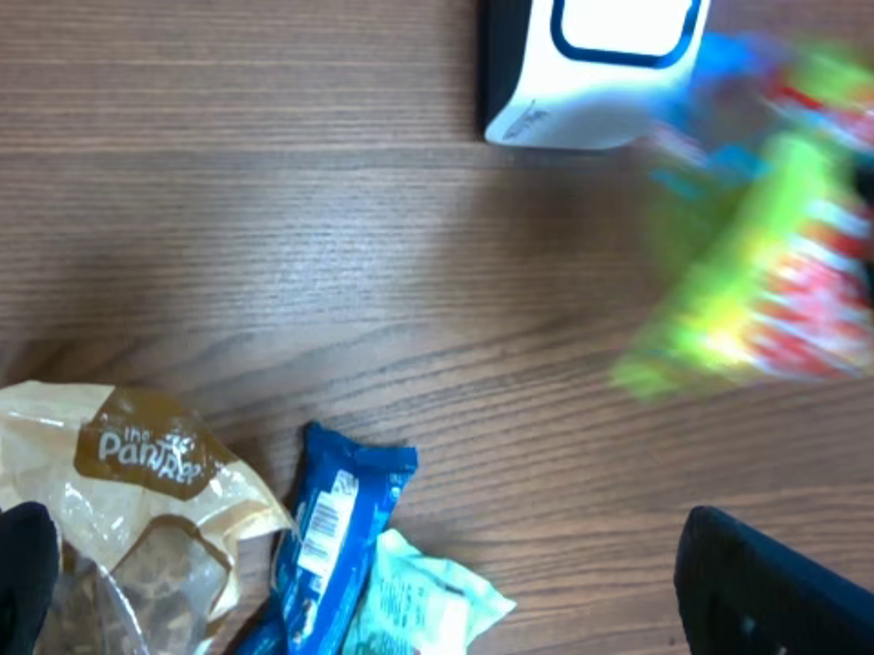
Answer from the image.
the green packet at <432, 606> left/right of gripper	Right
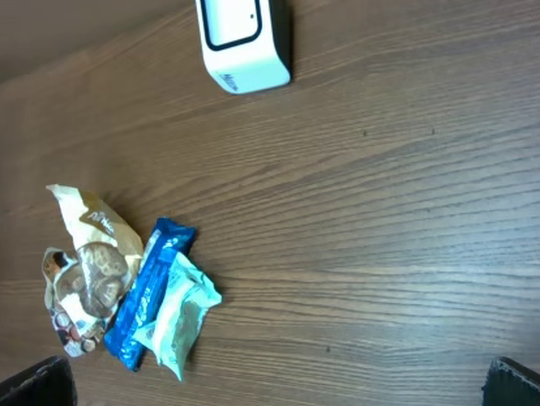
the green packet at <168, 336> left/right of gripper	Left
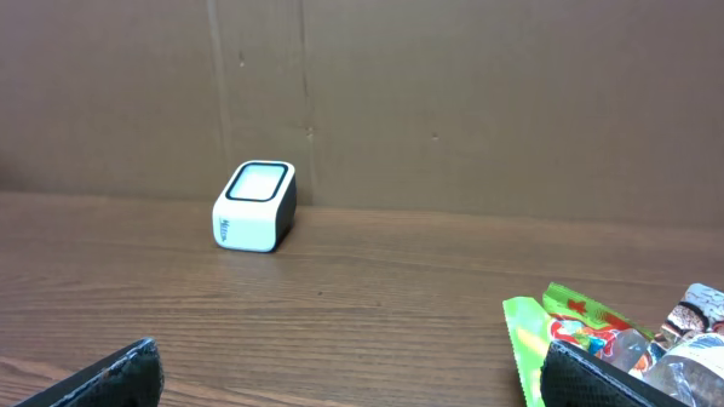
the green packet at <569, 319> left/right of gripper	Right
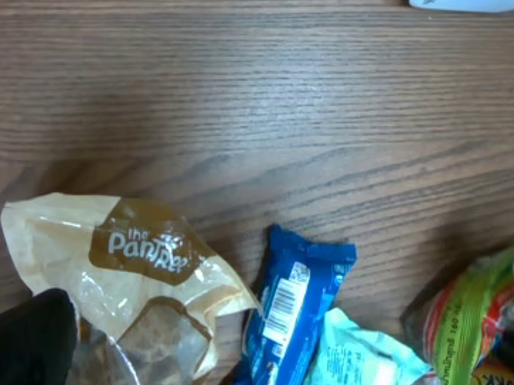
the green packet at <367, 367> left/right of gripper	Right
